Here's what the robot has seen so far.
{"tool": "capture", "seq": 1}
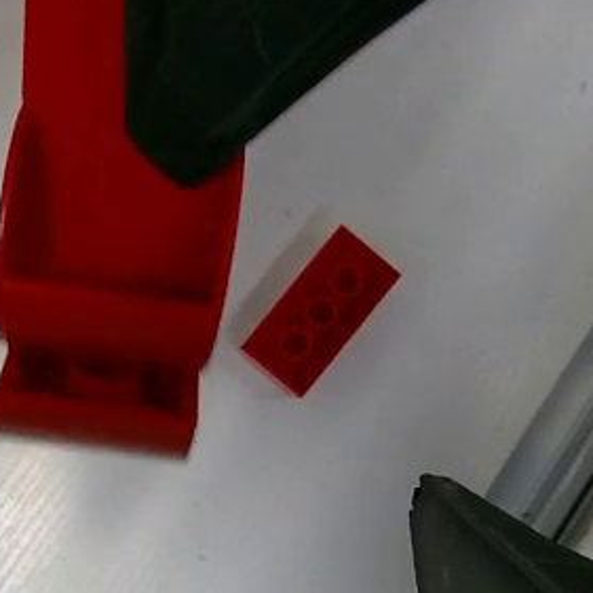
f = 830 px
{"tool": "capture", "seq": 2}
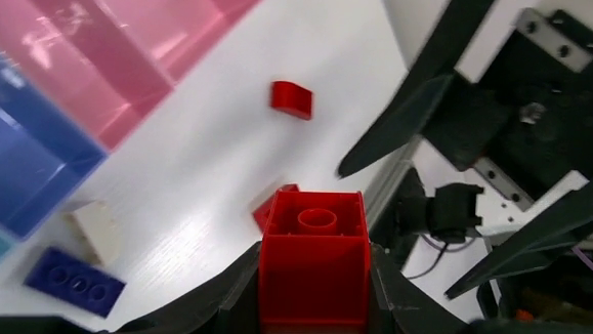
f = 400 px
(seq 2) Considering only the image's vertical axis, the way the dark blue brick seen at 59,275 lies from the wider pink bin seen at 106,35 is down.
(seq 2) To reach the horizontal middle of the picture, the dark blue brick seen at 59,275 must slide right.
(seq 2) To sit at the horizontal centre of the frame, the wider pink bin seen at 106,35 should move right.
